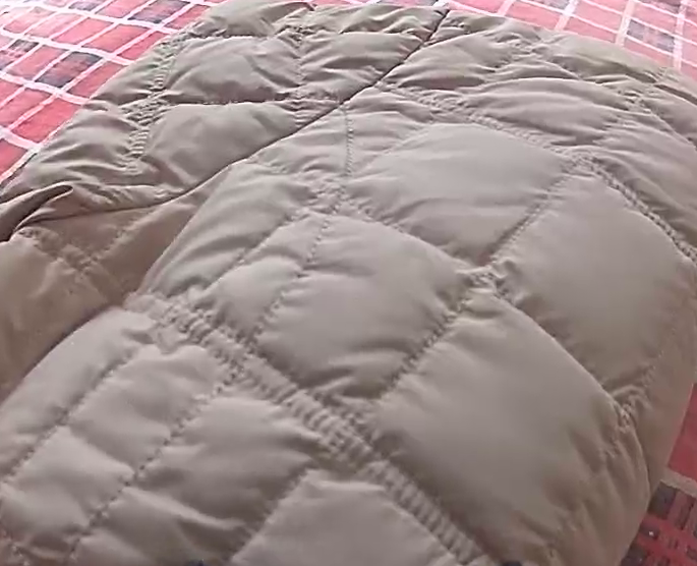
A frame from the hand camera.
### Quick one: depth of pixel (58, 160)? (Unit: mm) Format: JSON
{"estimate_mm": 198}

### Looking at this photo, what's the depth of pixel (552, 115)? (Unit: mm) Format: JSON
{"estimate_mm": 195}

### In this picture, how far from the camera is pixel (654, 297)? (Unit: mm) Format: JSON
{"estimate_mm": 156}

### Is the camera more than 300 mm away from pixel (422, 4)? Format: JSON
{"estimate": true}

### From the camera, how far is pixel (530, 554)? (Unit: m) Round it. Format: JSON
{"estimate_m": 0.12}

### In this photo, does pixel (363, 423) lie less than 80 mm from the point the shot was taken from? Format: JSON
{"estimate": false}

